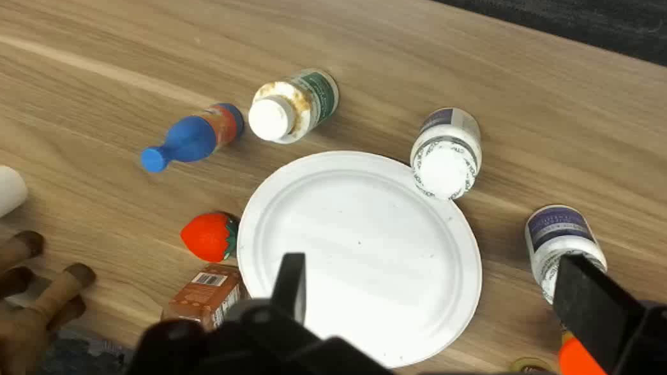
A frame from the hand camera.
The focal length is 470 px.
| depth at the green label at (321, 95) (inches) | 13.2 |
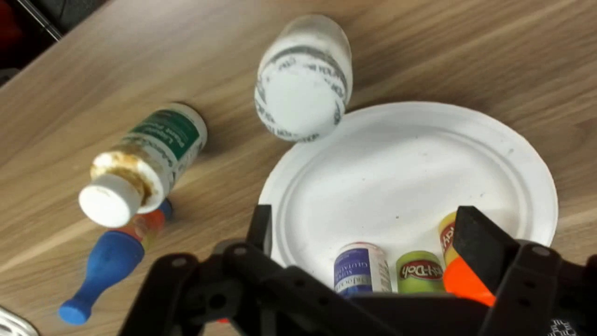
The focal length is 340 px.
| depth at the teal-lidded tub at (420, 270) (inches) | 10.7 |
